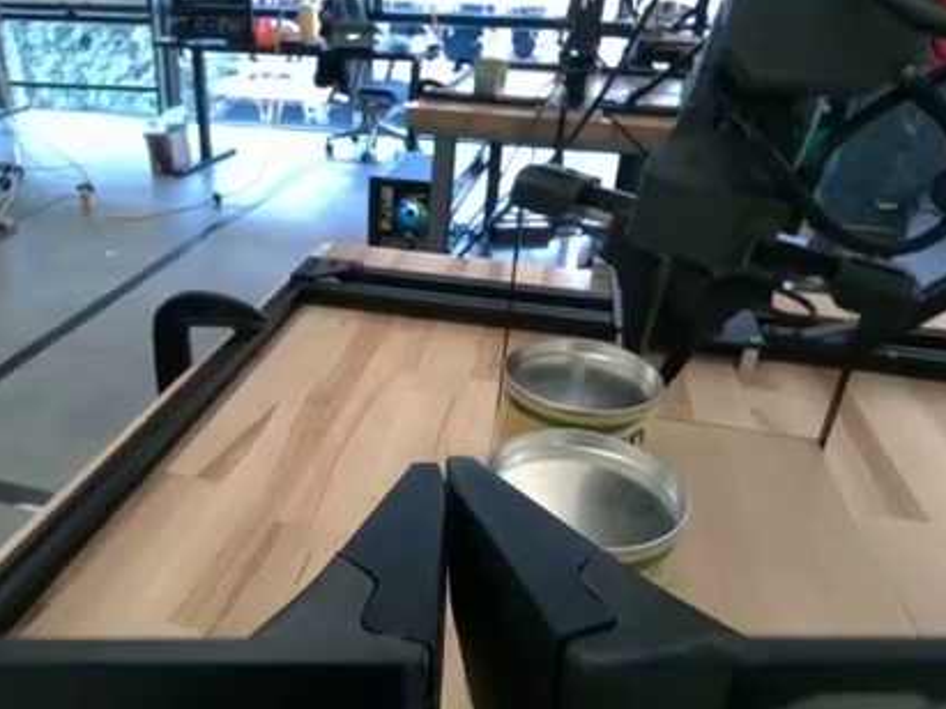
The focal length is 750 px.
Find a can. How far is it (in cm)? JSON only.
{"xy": [590, 477], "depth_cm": 26.1}
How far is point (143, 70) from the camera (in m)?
4.844
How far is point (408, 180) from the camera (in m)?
2.640
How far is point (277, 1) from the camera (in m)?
4.142
